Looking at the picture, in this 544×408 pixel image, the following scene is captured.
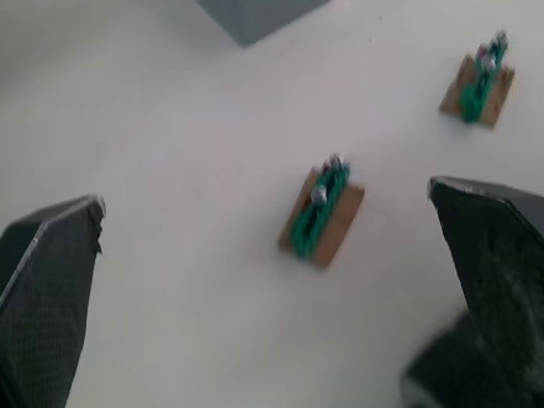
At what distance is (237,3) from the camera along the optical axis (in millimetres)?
256

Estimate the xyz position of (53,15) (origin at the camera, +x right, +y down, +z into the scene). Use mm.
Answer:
(-150, -130, 315)

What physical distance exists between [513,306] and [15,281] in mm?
73

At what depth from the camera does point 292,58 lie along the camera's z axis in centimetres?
27.6

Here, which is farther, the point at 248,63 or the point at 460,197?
the point at 248,63

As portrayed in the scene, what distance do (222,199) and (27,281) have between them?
6.67 inches

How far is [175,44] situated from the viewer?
11.46 inches

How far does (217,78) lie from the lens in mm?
274

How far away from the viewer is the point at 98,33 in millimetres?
302

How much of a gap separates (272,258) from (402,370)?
0.07m

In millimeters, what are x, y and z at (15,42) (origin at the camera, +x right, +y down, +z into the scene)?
(-172, -108, 305)

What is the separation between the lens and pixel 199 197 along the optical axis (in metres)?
0.24

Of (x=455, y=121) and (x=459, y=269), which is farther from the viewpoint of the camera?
(x=455, y=121)

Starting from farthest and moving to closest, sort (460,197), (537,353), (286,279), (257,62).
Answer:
1. (257,62)
2. (286,279)
3. (460,197)
4. (537,353)

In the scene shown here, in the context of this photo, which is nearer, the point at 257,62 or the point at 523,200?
the point at 523,200

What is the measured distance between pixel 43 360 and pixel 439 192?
0.267ft

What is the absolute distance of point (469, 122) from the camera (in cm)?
24.2

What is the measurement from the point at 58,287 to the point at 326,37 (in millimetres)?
242

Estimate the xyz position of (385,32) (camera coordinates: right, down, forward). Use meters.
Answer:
(0.065, -0.099, 0.278)

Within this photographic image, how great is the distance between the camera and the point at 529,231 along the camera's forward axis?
0.07 m

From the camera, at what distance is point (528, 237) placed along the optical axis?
2.91 inches

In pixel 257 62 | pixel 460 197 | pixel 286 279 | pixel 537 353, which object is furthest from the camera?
pixel 257 62

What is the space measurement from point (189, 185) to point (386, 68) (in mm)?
125
